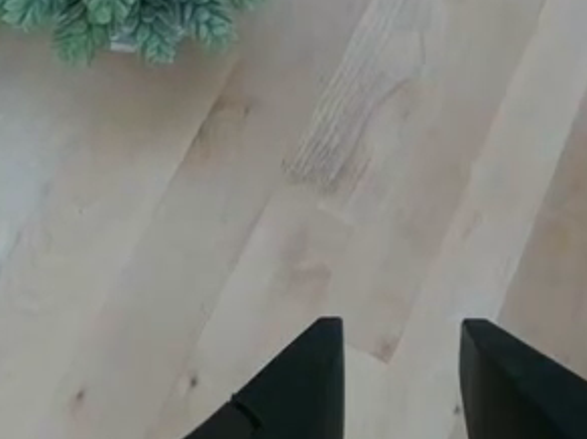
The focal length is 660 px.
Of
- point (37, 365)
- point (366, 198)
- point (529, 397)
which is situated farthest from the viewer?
point (366, 198)

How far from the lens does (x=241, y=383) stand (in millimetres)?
323

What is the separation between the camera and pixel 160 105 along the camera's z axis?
338mm

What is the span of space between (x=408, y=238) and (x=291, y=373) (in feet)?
0.907

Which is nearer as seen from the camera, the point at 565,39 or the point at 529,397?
the point at 529,397

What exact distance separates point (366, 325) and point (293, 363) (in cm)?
25.8

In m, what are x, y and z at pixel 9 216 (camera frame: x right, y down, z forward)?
(-0.132, -0.001, 0.316)

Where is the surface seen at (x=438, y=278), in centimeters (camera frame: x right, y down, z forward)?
(8.0, 3.3, 35.1)

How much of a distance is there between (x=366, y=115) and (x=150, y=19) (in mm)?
139

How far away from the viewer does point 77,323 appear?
31.4cm

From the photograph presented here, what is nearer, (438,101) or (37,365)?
(37,365)

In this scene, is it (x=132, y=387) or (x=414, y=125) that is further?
(x=414, y=125)

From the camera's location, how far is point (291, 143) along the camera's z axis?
0.348m

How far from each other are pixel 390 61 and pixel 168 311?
182 mm

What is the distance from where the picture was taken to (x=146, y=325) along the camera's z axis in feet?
1.047

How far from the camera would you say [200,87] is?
1.128 ft

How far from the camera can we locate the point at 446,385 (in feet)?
1.122

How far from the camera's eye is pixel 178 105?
0.340m

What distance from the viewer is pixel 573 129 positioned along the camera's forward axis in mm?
383

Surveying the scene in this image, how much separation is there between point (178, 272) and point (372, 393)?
116 millimetres

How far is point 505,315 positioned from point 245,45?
205mm

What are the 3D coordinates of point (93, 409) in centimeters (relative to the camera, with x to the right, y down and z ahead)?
(-9.2, 8.9, 30.9)

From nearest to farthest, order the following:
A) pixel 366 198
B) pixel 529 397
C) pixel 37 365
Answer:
pixel 529 397 → pixel 37 365 → pixel 366 198
